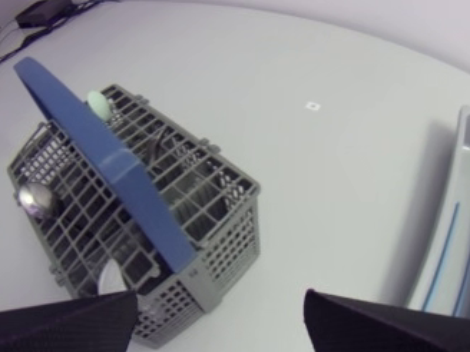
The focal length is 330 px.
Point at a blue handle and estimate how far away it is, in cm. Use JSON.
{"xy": [63, 109], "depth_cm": 14.9}
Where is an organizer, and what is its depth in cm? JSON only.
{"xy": [102, 228], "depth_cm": 22.1}
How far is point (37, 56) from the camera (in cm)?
68.2
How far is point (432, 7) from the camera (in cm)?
40.3
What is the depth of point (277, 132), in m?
0.410
